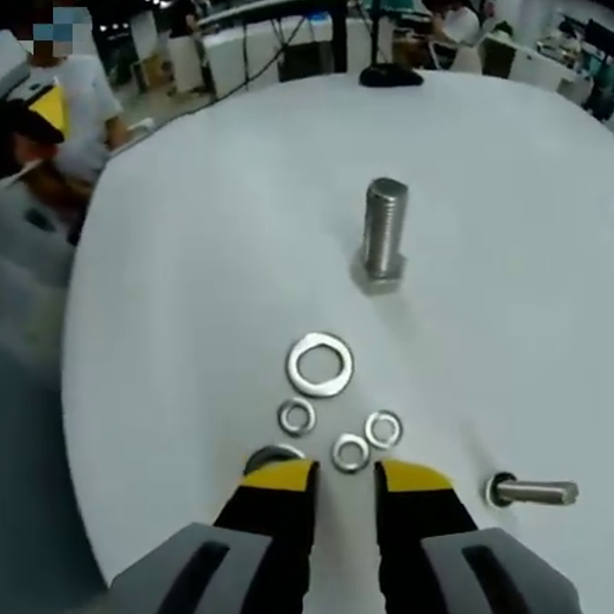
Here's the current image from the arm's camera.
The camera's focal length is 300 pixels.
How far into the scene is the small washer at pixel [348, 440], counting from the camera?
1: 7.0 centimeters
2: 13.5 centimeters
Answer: 2
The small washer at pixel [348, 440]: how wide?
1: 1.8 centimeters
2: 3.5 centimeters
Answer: 1
